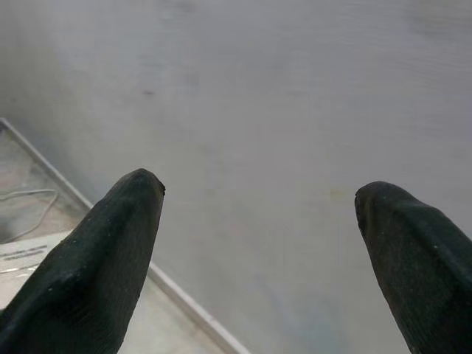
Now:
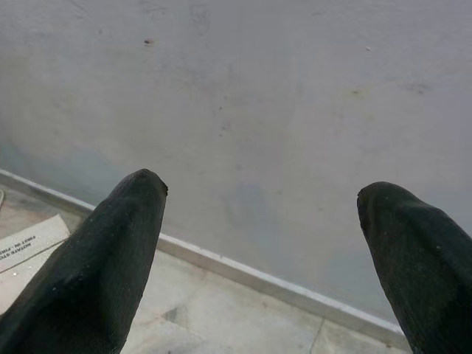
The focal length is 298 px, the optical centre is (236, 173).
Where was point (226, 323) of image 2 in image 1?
out of view
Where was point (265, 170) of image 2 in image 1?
[249, 249]
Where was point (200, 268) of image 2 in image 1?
[193, 323]
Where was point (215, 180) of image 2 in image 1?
[205, 241]
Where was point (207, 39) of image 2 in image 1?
[194, 101]
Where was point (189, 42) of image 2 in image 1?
[180, 100]
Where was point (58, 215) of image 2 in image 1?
hidden
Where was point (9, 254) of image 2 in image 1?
[22, 256]
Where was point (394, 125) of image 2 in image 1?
hidden
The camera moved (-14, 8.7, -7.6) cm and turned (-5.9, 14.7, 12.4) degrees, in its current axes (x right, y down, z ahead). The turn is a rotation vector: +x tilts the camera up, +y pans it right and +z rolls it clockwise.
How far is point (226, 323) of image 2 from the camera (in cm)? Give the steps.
Same point in image 1: out of view, so can't triangulate
Depth ≈ 80.7 cm
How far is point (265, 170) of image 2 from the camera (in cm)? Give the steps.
Same point in image 1: (249, 249)
Lens distortion: small
Corrected for the turn = (249, 249) rotated by (5.9, -14.7, -12.4) degrees = (185, 222)
Shift in x = 185 − 265 = -80 px
Pixels from centre = 185 − 236 = -51 px
Depth = (focal length × move right − pixels from centre × move ahead) ÷ shift = (298 × (-14) − (-51) × (-7.6)) ÷ (-80) = (-4172 − 387.6) ÷ (-80) = -4559.6 ÷ (-80) = 57.0 cm
